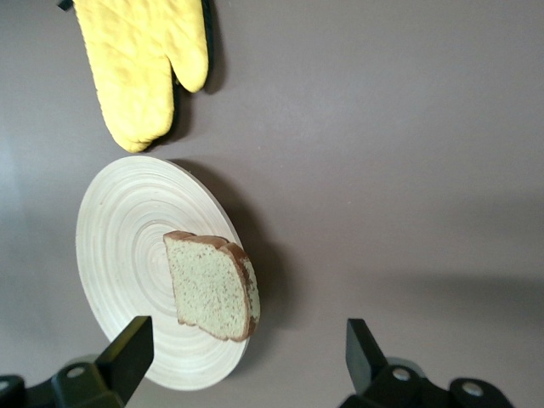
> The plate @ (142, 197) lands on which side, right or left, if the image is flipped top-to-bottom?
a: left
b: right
a
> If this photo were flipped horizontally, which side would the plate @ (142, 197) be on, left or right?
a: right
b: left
a
